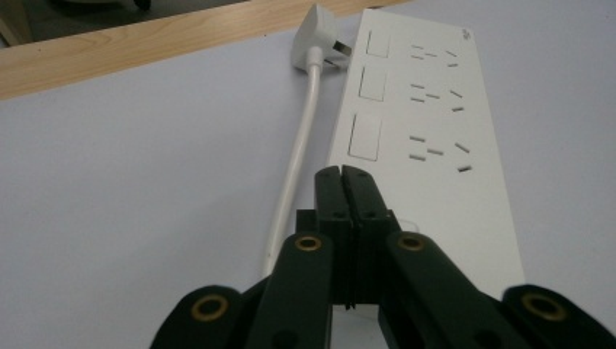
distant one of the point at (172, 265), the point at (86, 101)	The point at (86, 101).
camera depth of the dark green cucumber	Not visible.
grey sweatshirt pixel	No grey sweatshirt in this image.
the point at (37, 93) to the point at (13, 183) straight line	6.8 centimetres.
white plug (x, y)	(317, 38)
